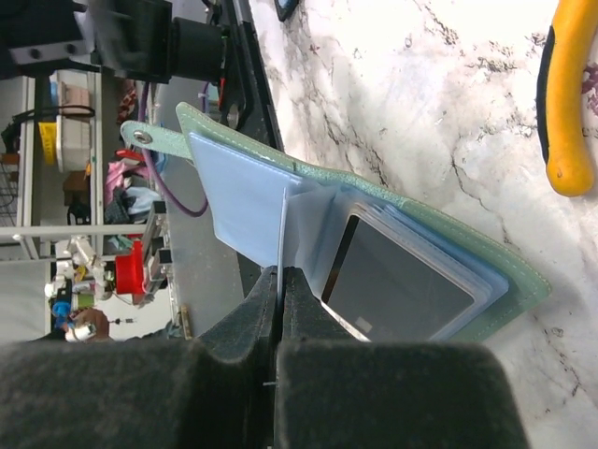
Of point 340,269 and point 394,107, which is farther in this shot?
point 394,107

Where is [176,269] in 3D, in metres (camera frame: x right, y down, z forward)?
(-0.258, 0.087, 0.751)

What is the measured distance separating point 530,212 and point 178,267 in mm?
674

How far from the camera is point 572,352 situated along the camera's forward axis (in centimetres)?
13.4

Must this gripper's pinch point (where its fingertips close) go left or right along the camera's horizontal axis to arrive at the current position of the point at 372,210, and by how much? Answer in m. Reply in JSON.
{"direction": "right", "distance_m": 0.032}

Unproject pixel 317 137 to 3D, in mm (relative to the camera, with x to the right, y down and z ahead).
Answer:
(12, -68, 282)

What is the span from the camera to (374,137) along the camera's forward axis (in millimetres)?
225

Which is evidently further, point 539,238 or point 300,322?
point 539,238

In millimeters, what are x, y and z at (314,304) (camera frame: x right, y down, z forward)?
(3, 22, 103)

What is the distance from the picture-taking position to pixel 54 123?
2.03 m

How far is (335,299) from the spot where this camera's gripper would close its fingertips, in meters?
0.03

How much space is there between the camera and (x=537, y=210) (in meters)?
0.14

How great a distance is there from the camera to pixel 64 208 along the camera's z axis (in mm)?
2148

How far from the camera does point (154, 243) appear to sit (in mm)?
910

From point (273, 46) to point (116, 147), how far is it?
2337 millimetres

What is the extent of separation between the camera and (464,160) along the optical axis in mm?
171

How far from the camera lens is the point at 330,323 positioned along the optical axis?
89 mm

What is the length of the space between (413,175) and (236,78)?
0.913ft

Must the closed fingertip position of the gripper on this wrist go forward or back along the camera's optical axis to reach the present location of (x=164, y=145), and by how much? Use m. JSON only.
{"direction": "forward", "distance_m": 0.050}

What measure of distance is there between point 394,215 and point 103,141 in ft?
8.02

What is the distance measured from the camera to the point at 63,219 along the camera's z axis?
7.005 ft

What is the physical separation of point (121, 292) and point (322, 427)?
3.677 ft

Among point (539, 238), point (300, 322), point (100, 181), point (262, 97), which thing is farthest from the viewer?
point (100, 181)

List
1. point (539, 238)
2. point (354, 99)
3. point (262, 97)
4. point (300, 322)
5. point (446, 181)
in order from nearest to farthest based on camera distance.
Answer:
1. point (300, 322)
2. point (539, 238)
3. point (446, 181)
4. point (354, 99)
5. point (262, 97)

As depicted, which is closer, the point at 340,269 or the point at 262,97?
the point at 340,269

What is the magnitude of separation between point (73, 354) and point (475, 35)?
0.19m

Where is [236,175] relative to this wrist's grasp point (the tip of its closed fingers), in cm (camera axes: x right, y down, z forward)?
(-2.2, -4.2, 1.0)
